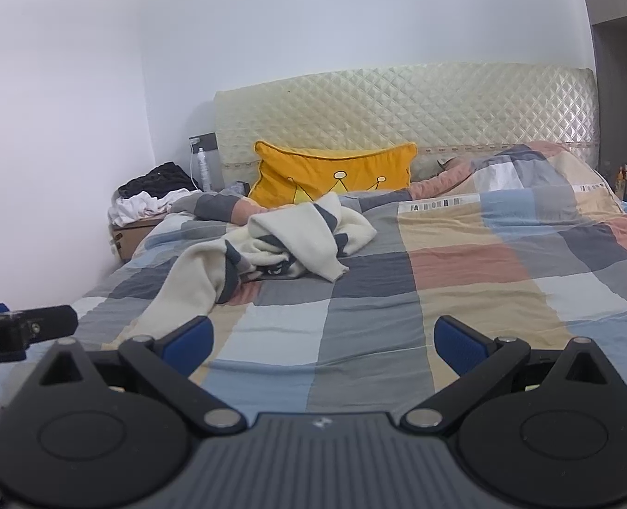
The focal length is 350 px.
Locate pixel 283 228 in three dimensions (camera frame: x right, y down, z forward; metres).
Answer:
(-0.071, -0.061, 0.804)

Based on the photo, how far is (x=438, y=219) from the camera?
0.911m

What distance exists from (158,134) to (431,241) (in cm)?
157.0

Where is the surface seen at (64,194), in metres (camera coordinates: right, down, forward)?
(-1.045, -0.235, 1.155)

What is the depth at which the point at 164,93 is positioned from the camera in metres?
1.589

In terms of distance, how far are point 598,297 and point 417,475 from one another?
0.678 meters

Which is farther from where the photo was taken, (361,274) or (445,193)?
(445,193)

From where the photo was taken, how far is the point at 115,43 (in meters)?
1.305

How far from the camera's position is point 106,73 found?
4.255 ft

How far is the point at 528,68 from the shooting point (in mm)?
1101

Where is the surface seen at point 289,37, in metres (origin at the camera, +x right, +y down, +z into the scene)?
(-0.118, -0.998, 1.366)

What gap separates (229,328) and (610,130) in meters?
1.770

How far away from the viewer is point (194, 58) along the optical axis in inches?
58.40

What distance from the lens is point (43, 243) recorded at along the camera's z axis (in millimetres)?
1053

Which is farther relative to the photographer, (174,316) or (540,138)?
(540,138)

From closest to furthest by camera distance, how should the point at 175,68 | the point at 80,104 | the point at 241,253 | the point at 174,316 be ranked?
the point at 174,316
the point at 241,253
the point at 80,104
the point at 175,68

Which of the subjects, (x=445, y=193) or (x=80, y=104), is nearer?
(x=445, y=193)

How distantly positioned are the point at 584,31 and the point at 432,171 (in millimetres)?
1133

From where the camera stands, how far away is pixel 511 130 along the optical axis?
120.9 cm

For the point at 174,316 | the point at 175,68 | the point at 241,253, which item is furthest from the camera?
the point at 175,68

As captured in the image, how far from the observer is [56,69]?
39.10 inches

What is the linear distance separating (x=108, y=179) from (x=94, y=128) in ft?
0.853

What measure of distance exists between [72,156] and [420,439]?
1610mm
